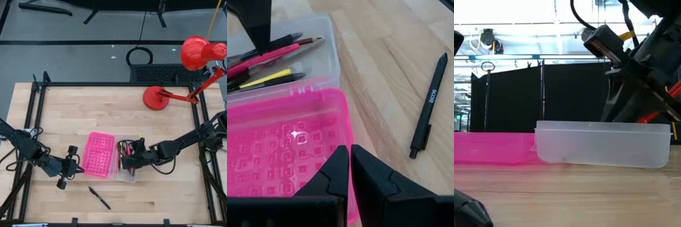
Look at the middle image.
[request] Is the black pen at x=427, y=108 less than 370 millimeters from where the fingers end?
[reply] Yep.
